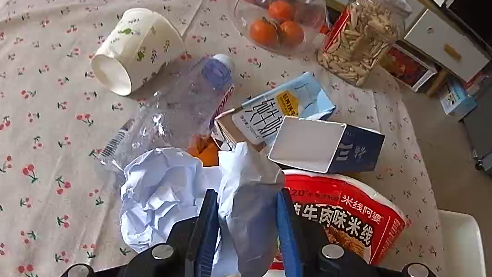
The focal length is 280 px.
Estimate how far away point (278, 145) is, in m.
0.237
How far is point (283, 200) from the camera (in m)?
0.112
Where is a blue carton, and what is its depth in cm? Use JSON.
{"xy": [313, 146], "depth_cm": 21.5}
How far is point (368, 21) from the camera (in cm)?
33.8
